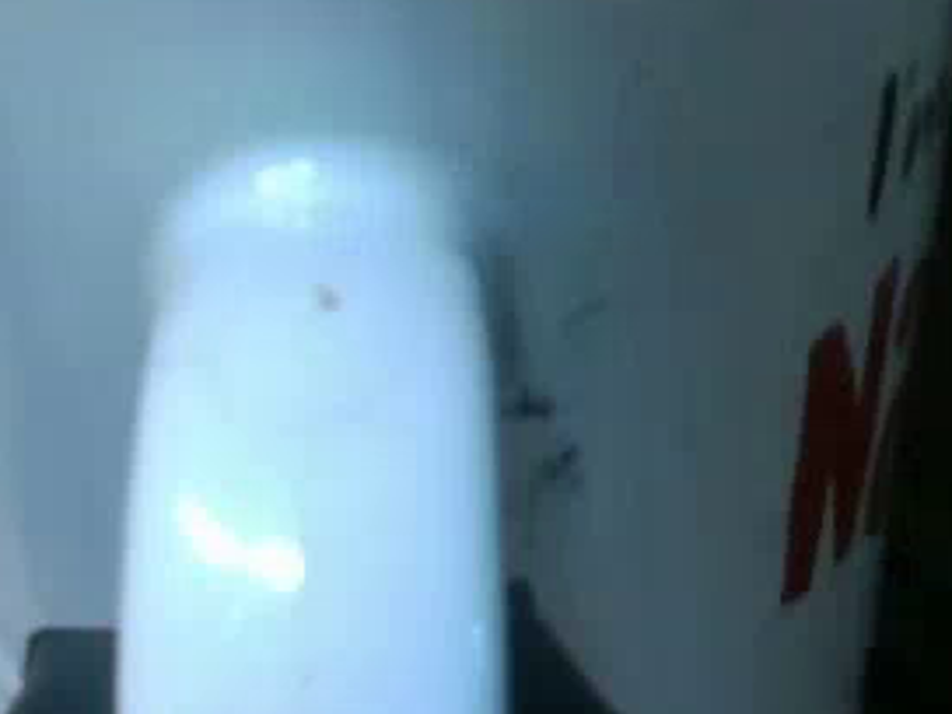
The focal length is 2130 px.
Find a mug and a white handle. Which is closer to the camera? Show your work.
Mug: at (344, 1), depth ≈ 11.4 cm
White handle: at (313, 579), depth ≈ 9.0 cm
Comparison: 9.0 < 11.4
Closer: white handle
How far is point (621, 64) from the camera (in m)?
0.113
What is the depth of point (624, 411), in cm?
12.8
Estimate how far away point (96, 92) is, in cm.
11.9
